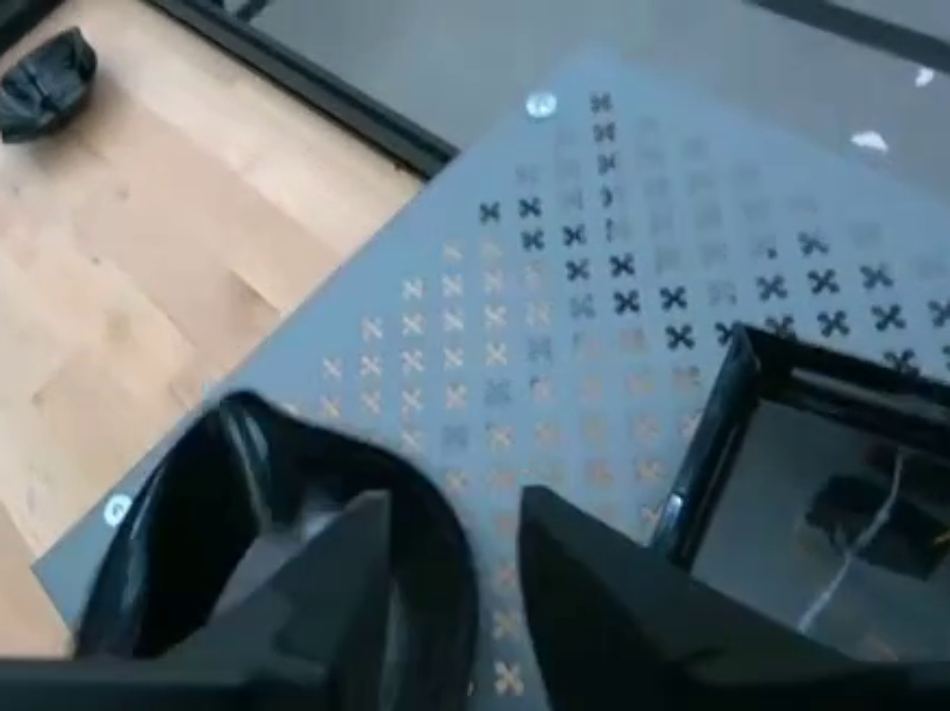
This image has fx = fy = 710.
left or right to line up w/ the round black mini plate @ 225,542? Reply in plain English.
The round black mini plate @ 225,542? left.

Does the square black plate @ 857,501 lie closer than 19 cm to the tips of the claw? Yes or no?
yes

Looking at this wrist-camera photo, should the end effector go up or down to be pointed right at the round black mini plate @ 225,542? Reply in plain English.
That's a move down.

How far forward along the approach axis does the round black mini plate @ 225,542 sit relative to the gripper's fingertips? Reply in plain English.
Roughly 3.9 cm.

